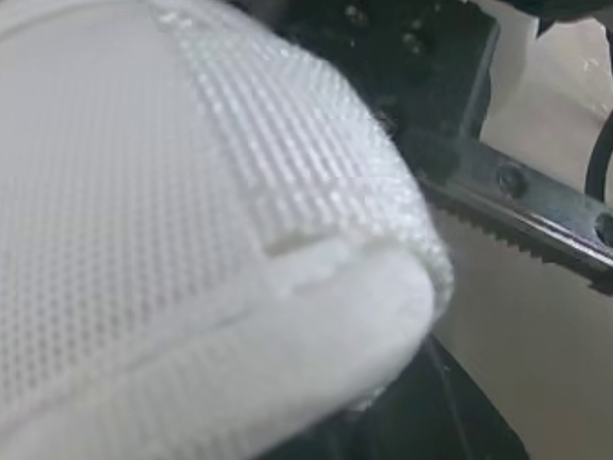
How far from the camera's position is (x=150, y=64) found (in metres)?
0.064

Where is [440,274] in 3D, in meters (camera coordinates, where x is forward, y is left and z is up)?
(0.065, -0.012, -0.004)

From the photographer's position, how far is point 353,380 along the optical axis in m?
0.059

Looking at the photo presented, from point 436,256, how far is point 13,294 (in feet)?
0.119

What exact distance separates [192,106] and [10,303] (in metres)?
0.022

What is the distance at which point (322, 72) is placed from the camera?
6.9 centimetres

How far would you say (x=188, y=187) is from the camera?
0.057m

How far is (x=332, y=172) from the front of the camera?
6.1 centimetres

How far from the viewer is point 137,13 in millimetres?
69

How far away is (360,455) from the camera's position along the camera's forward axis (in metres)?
0.065

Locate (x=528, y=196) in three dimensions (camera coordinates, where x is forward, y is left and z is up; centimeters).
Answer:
(11.4, -3.4, 0.5)

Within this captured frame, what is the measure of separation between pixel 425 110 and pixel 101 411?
0.071 metres

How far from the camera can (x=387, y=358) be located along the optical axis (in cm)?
6.1

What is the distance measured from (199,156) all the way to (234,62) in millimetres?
12

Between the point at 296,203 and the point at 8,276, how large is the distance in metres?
0.024

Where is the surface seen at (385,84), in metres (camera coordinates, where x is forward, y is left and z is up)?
(0.108, -0.012, 0.022)

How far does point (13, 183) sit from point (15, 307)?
0.011 meters

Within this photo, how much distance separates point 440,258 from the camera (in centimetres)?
6.5
